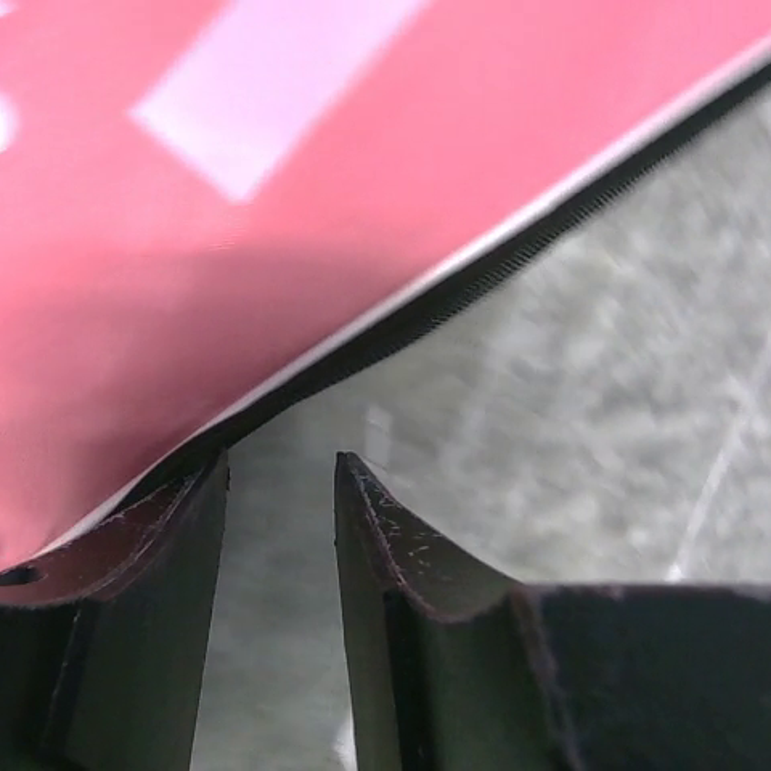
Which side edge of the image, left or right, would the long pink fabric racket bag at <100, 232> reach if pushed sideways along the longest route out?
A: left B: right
B
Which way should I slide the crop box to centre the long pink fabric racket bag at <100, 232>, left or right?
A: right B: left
B
